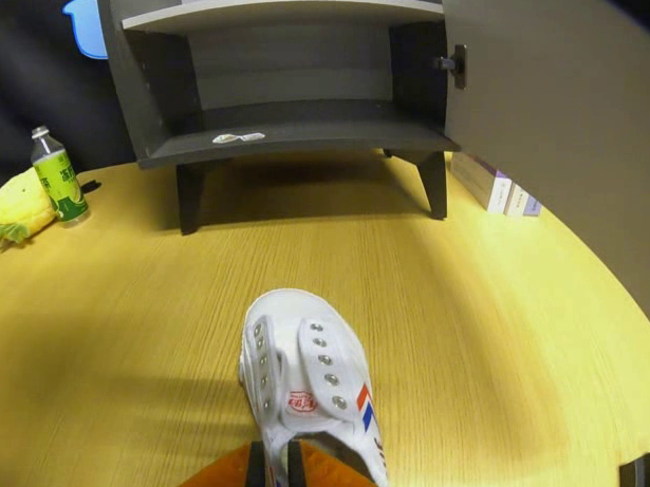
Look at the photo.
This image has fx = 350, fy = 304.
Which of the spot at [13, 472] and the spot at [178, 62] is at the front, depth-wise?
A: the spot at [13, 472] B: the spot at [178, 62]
A
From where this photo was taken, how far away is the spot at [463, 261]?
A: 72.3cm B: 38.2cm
B
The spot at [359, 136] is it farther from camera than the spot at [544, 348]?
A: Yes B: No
A
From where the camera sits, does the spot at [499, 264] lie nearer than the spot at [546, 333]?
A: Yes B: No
B
